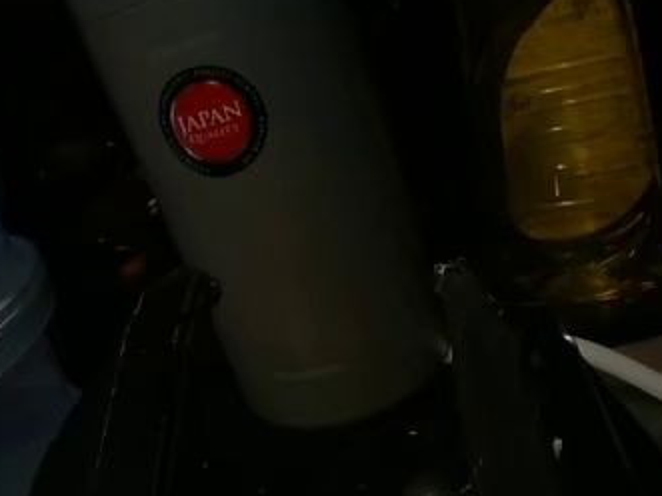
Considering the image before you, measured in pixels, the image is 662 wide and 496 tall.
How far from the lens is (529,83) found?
1.361ft

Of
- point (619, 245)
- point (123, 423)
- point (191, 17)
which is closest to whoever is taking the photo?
point (123, 423)

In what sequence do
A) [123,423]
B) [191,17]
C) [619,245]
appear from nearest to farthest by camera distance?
[123,423] < [191,17] < [619,245]

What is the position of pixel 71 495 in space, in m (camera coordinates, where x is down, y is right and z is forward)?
(0.021, -0.022, 0.070)

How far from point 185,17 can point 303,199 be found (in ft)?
0.299

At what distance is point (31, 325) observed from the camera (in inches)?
13.64

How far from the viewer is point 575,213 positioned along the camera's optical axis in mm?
434

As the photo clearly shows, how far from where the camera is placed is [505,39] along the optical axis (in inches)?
15.94

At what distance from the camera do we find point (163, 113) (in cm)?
33.7

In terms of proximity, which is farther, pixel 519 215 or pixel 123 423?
pixel 519 215

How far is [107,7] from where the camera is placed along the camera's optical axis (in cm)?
32.6

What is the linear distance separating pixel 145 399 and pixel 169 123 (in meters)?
0.274

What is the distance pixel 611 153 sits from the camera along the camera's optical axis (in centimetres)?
42.4

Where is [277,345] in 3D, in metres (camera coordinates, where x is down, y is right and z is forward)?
(0.044, -0.024, 0.379)

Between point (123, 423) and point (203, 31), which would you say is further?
point (203, 31)

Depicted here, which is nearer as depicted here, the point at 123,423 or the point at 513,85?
the point at 123,423

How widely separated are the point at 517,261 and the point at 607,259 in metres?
0.045

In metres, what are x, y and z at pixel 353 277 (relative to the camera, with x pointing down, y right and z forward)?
(0.012, 0.010, 0.370)

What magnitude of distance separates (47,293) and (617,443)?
332 millimetres

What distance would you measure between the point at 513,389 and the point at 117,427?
1.57 inches

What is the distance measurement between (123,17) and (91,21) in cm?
2.0

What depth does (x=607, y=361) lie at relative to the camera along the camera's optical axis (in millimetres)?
394

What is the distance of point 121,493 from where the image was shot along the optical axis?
6.9 centimetres
